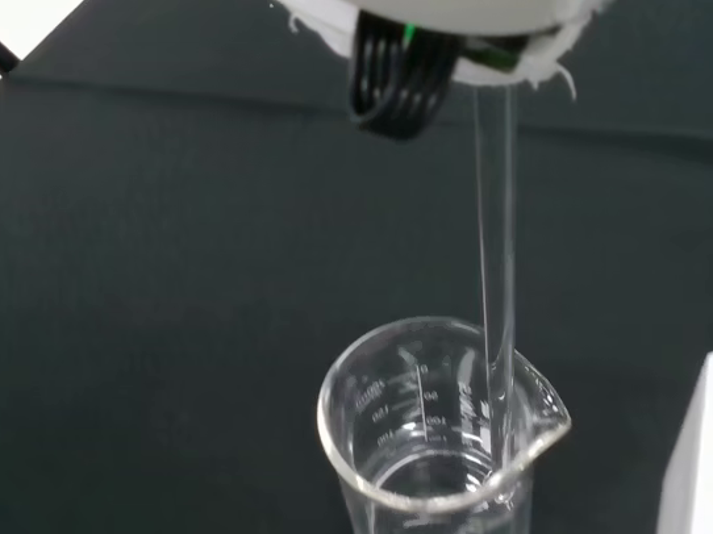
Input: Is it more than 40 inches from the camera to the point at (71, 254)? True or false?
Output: false
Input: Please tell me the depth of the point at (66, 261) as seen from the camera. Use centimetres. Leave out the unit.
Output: 44.4
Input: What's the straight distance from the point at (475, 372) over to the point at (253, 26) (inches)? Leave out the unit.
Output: 15.7
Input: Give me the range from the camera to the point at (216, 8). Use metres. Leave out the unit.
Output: 0.611
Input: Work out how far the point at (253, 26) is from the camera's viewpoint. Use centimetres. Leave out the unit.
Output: 58.6
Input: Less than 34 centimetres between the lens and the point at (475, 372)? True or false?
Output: true
